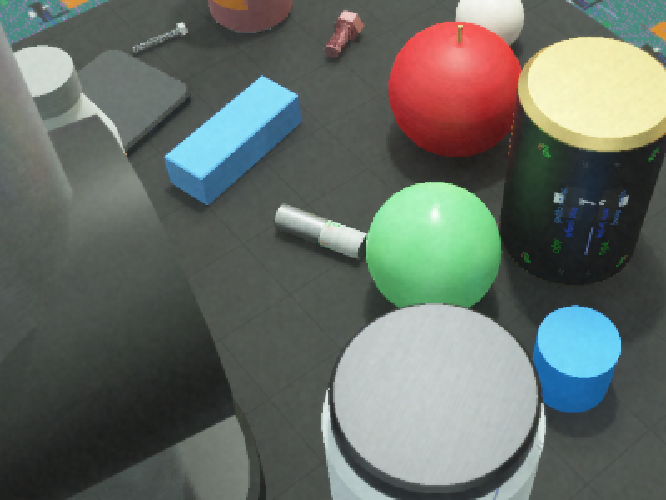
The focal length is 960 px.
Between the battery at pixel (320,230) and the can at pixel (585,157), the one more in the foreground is the can.
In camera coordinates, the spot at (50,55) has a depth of 40.3 centimeters.
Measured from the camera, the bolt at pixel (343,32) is 60.3 centimeters away.
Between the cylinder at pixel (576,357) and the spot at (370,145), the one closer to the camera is the cylinder at pixel (576,357).
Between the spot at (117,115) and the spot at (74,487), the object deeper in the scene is the spot at (117,115).
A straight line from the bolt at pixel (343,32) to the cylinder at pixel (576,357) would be 27.6 centimeters long.
